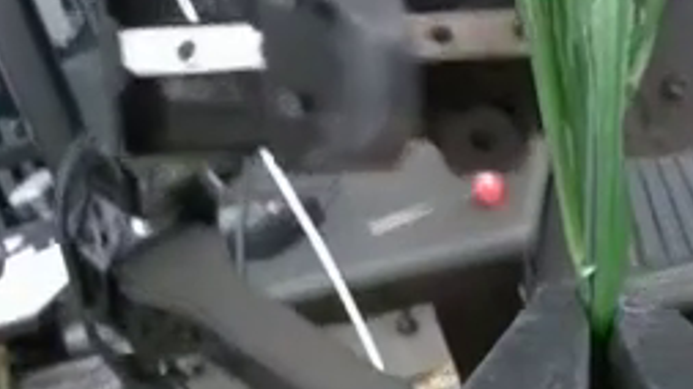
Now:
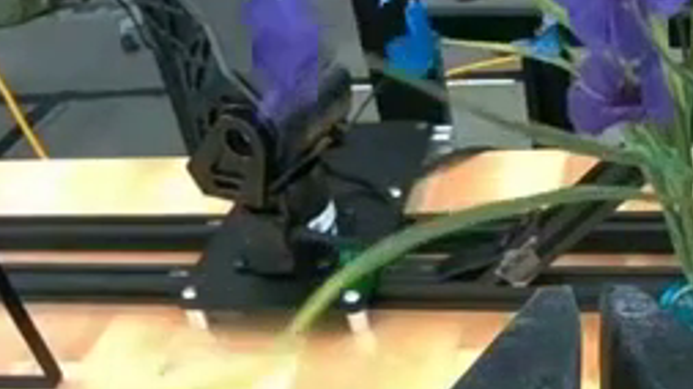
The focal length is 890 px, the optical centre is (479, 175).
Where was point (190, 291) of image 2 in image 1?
out of view
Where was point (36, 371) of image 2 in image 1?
out of view
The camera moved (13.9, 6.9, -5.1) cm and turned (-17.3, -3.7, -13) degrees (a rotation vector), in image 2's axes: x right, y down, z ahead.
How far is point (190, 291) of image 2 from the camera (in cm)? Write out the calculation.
Same point in image 1: out of view, so can't triangulate
Estimated depth ≈ 55.5 cm
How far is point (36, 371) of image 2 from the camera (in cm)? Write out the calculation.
Same point in image 1: out of view, so can't triangulate
Estimated depth ≈ 54.2 cm
